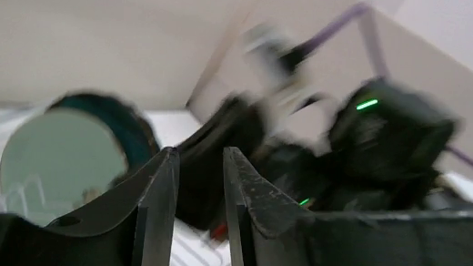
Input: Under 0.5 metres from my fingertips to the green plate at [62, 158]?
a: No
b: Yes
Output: b: Yes
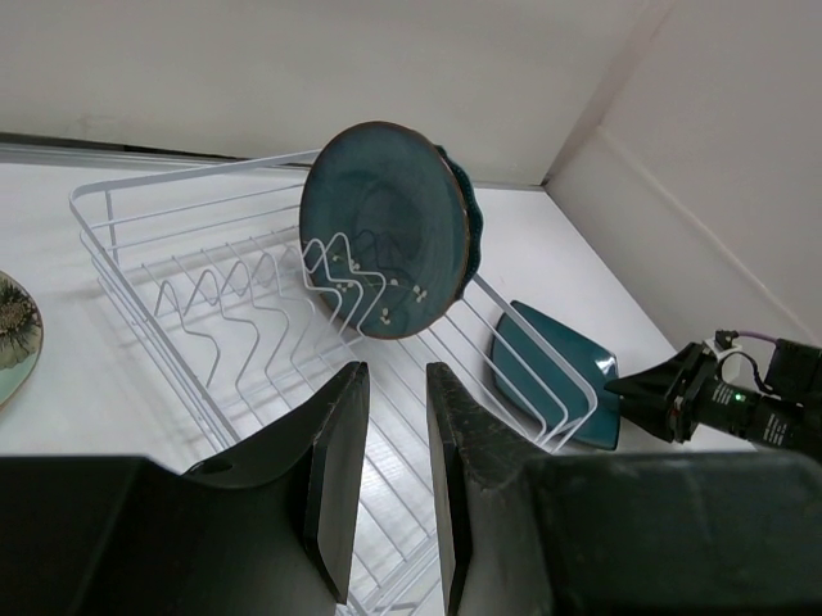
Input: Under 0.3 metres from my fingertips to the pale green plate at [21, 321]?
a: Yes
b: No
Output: b: No
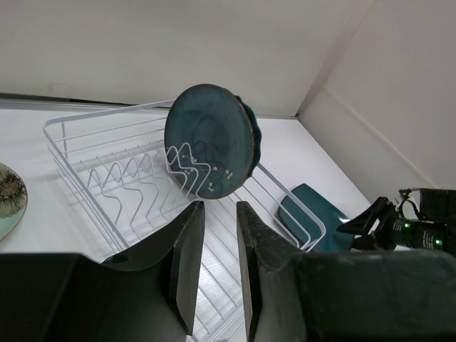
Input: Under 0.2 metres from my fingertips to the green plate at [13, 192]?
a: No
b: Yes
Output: a: No
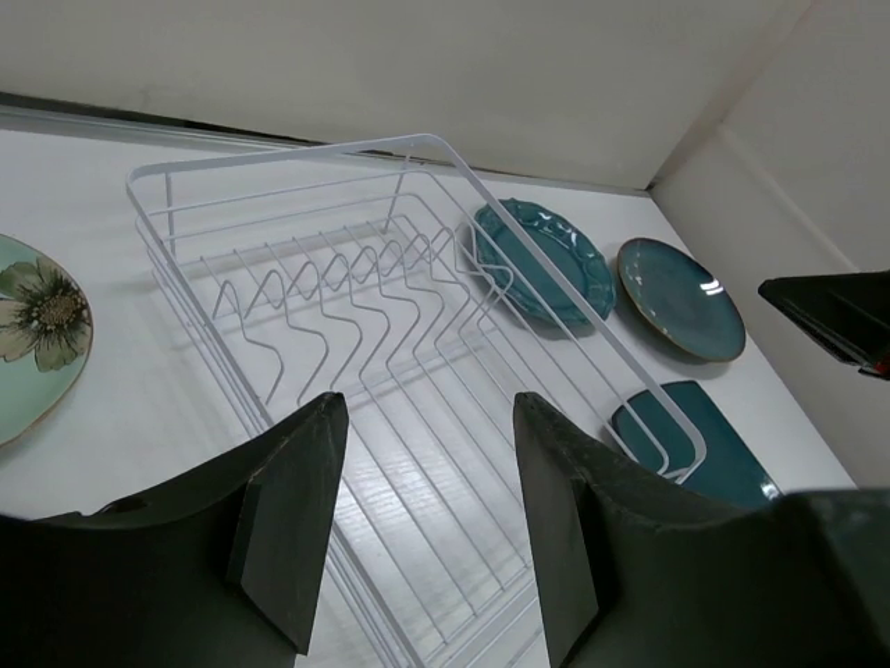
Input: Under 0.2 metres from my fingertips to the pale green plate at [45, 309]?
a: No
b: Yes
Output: a: No
